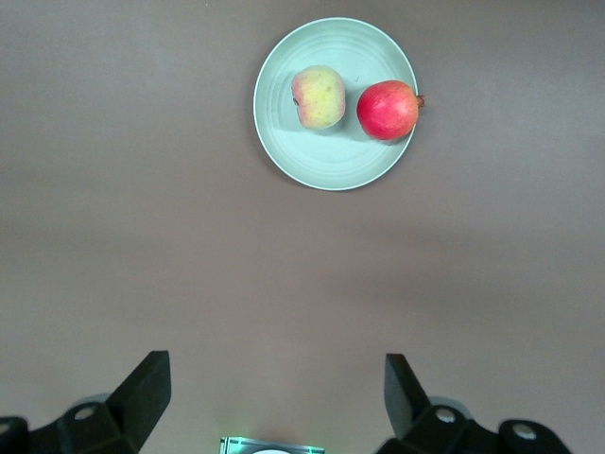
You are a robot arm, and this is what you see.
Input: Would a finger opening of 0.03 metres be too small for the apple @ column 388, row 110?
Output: Yes
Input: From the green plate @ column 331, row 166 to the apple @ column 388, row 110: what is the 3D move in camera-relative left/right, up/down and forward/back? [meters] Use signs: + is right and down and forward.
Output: 0.065, -0.057, -0.083
